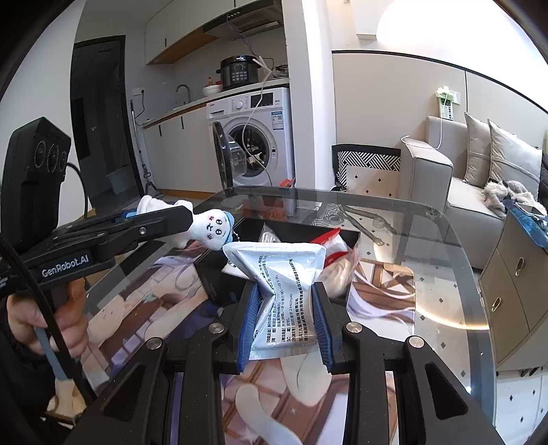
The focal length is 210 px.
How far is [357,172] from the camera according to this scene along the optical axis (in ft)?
5.080

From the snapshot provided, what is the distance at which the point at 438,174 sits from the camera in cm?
65.5

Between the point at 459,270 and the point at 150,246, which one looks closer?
the point at 459,270

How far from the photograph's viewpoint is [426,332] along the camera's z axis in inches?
7.64

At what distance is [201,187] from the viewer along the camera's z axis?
1781 mm

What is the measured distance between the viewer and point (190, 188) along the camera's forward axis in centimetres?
185.3

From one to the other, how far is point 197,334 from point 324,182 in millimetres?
1412

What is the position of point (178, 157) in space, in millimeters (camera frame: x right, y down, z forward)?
(-1000, -751, 1704)

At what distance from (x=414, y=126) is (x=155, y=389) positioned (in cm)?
169.9

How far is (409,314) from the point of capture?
0.222 meters

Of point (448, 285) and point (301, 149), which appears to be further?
point (301, 149)

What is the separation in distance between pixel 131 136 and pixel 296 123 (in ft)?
6.075

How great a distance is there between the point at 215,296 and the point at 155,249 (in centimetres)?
25.1

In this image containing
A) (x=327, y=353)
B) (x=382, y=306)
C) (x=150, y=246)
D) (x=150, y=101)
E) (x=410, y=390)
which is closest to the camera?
(x=410, y=390)

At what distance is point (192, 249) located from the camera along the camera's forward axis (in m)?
0.389

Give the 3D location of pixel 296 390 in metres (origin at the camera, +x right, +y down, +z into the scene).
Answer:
(0.012, 0.150, 0.166)

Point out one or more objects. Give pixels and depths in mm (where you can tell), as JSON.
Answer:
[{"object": "silvery printed foil pouch", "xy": [284, 277], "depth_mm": 121}, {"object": "anime-print mat", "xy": [380, 294], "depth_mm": 258}, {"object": "red-and-white packet", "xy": [327, 238], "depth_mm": 244}, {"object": "round glass table", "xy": [455, 260]}]

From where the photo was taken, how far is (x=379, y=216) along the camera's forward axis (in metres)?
0.464
